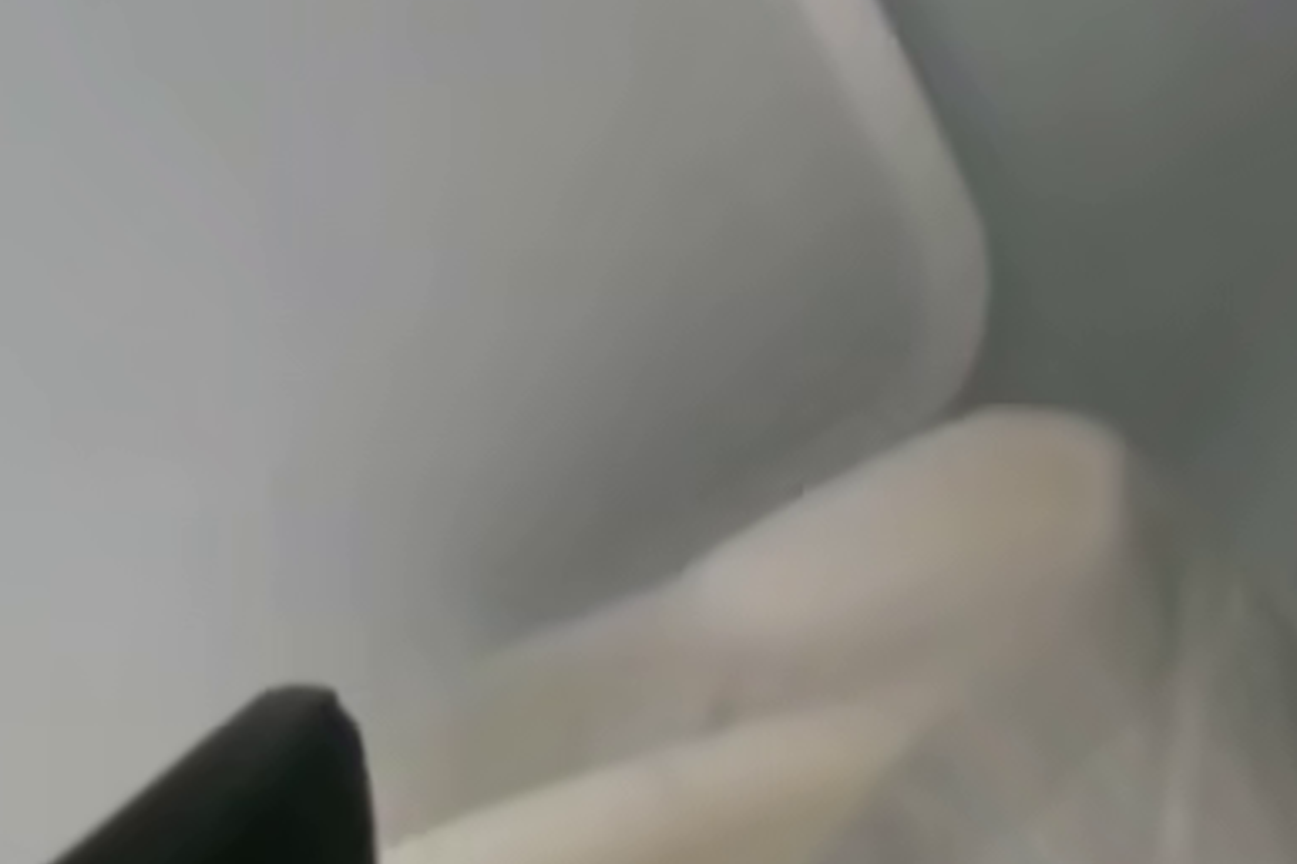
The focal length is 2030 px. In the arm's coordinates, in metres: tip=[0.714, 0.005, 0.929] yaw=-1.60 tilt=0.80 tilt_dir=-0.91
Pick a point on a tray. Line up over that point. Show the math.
Tray: at (341, 109)
Spot straight below the gripper: (50, 568)
Offset right in the picture ~ 0.039 m
Offset up in the picture ~ 0.065 m
Picture right, in the arm's axes = (cos(yaw), sin(yaw)) = (cos(-1.60), sin(-1.60)) = (-0.029, -1.000)
Picture up, in the arm's axes = (-sin(yaw), cos(yaw)) = (1.000, -0.029)
Move = offset right * picture right + offset up * picture up = 0.039 * (-0.029, -1.000) + 0.065 * (1.000, -0.029) = (0.064, -0.041) m
Goal = tip + move = (0.714, 0.005) + (0.064, -0.041) = (0.778, -0.036) m
Distance to move = sqrt(0.064**2 + (-0.041)**2) = 0.076 m
Lined up to begin with (within 0.02 m)? 0.076 >= 0.02, so no
